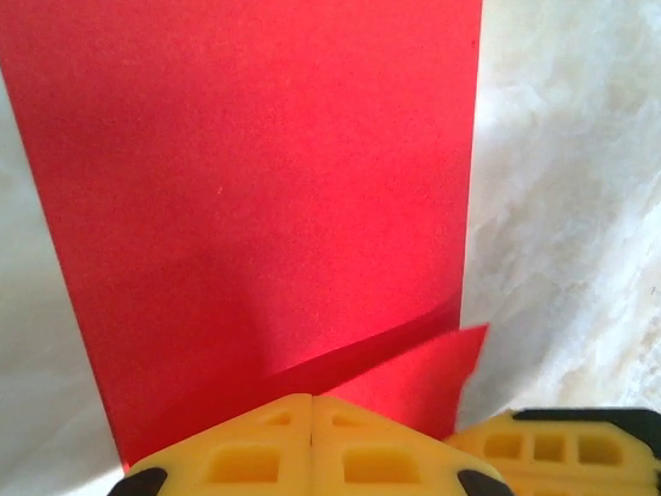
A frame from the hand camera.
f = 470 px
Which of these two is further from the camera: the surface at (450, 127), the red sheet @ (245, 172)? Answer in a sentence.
Between the surface at (450, 127) and the red sheet @ (245, 172), the greater distance from the camera belongs to the surface at (450, 127).
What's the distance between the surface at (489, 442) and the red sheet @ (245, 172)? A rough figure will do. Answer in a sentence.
A straight line from the surface at (489, 442) to the red sheet @ (245, 172) would be 10 cm long.
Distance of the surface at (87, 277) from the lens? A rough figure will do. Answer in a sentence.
The depth of the surface at (87, 277) is 7 cm.
